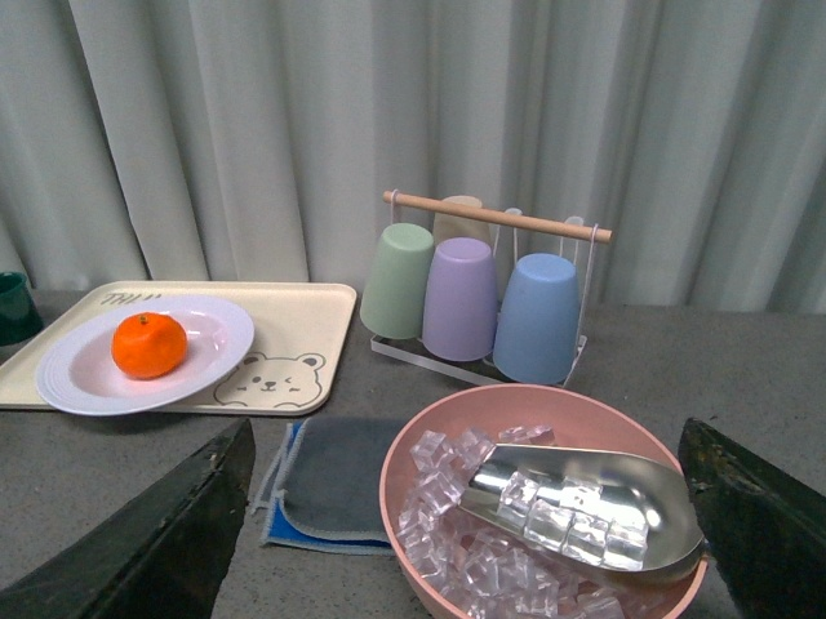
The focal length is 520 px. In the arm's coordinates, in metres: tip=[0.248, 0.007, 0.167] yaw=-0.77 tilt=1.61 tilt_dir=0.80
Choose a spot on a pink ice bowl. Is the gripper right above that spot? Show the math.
Pink ice bowl: pixel (426, 445)
Where the gripper would land: below the picture
Offset right in the picture ~ -0.005 m
Offset up in the picture ~ 0.212 m
Picture right, in the arm's axes = (cos(yaw), sin(yaw)) = (cos(-0.77), sin(-0.77)) = (0.718, -0.696)
Picture up, in the arm's axes = (-sin(yaw), cos(yaw)) = (0.696, 0.718)
Move = offset right * picture right + offset up * picture up = -0.005 * (0.718, -0.696) + 0.212 * (0.696, 0.718) = (0.144, 0.156) m
Target = tip + move = (0.248, 0.007) + (0.144, 0.156) = (0.392, 0.163) m
Length of the move = sqrt(0.144**2 + 0.156**2) = 0.212 m
Lined up (within 0.02 m)? 0.212 >= 0.02, so no
